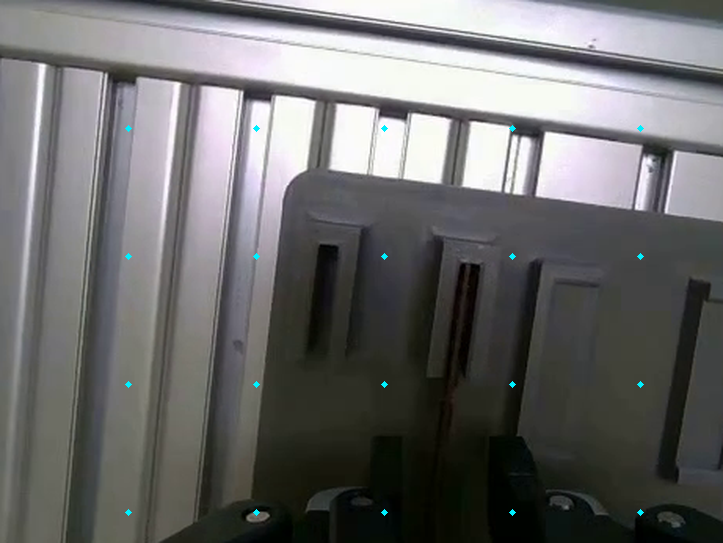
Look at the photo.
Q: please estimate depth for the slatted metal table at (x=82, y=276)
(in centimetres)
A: about 19cm
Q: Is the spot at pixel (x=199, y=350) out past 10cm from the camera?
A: yes
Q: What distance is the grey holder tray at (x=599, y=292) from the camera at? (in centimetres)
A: about 17cm
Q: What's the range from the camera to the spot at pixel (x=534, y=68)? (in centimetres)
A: about 18cm
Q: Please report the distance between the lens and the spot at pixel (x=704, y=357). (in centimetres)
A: about 17cm
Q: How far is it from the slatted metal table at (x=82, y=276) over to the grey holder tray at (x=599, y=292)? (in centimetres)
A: about 15cm
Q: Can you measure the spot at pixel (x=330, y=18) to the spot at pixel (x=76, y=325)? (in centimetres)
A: about 12cm
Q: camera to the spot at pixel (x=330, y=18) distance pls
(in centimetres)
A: about 18cm
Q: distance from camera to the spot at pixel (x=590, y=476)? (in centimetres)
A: about 18cm
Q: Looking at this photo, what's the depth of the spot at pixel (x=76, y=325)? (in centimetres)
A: about 19cm
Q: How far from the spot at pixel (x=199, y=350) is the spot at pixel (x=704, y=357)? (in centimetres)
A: about 15cm
